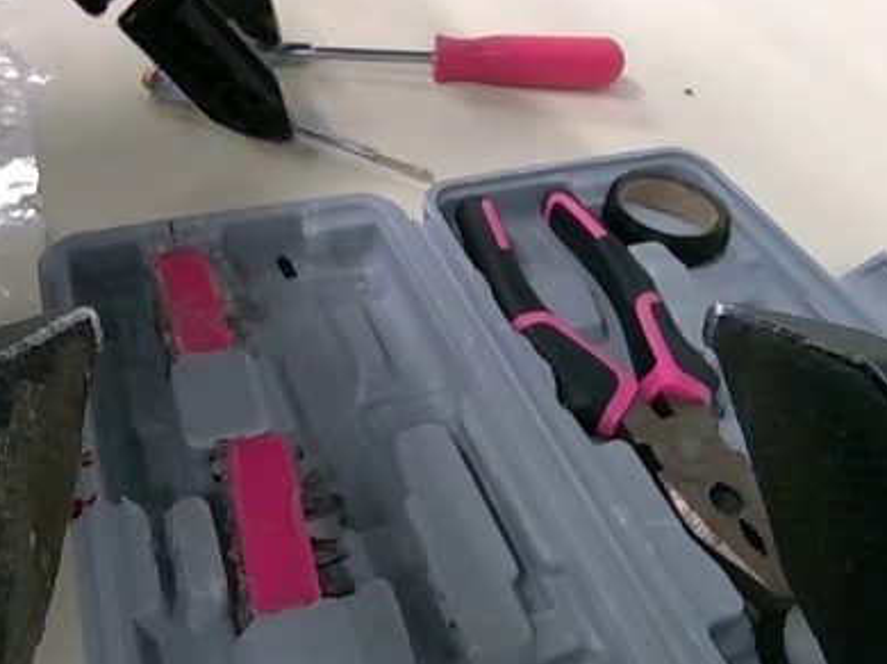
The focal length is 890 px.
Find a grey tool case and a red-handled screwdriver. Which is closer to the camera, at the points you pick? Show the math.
Grey tool case: at (533, 658), depth: about 19.7 cm
Red-handled screwdriver: at (487, 60), depth: about 38.2 cm
Depths: 19.7 < 38.2
Closer to the camera: grey tool case
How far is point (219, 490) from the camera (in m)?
0.223
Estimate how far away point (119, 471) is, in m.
0.230
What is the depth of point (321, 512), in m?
0.219
